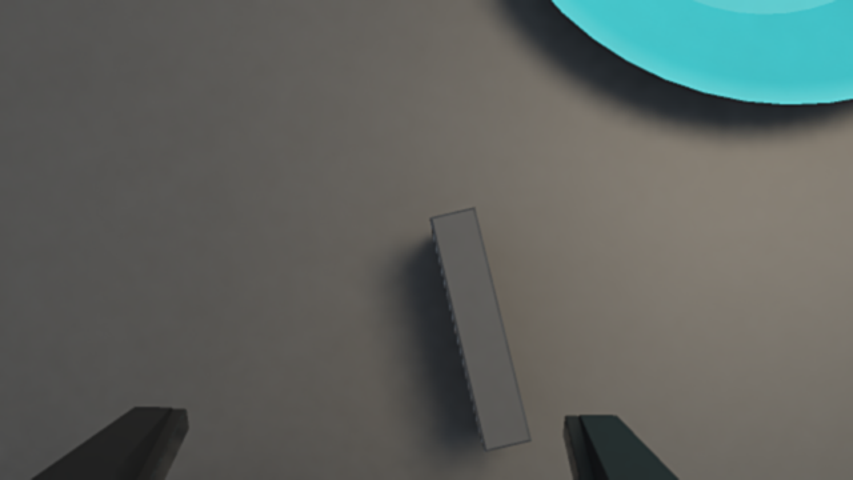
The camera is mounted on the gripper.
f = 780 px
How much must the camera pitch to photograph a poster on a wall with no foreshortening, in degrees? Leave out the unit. 82
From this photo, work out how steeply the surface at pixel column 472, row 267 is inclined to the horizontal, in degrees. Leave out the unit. 0
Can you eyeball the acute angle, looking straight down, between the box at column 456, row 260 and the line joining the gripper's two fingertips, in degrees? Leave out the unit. 76
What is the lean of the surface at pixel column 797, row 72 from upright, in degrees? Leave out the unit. 62
